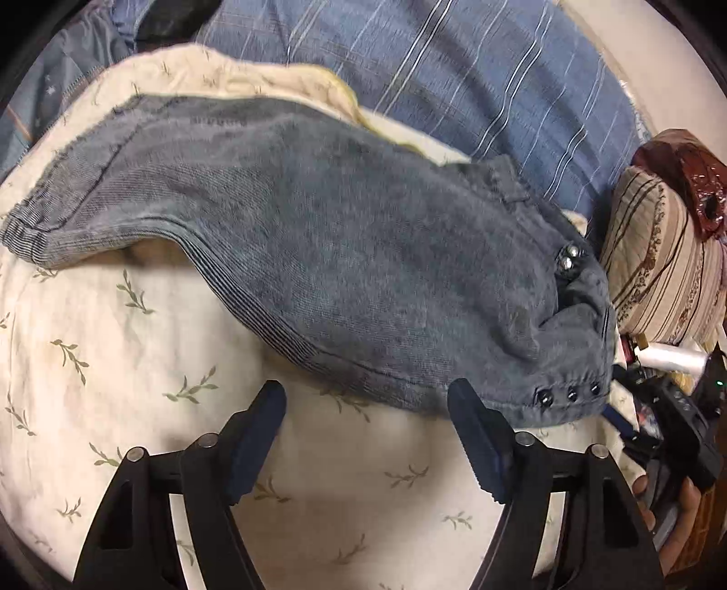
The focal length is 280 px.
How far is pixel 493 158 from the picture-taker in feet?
0.996

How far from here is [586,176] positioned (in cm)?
31.0

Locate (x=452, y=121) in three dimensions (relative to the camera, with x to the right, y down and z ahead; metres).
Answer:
(0.108, -0.232, 0.279)

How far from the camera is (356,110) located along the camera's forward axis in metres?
0.238

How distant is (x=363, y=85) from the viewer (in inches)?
9.81

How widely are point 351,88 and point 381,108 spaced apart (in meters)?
0.044

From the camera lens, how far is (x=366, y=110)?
0.268 meters

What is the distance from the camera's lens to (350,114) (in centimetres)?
23.8

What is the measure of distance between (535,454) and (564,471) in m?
0.011

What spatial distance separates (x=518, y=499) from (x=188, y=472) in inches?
3.40

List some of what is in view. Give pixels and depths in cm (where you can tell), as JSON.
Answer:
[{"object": "blue striped cloth", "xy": [455, 76], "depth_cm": 24.2}, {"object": "cream leaf-print blanket", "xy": [114, 362]}, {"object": "striped pillow", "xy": [662, 259]}]

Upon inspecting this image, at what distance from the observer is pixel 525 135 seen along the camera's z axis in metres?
0.282

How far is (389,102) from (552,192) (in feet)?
0.897

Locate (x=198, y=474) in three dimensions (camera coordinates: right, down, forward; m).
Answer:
(-0.047, 0.047, 0.058)

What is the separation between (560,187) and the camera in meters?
0.325
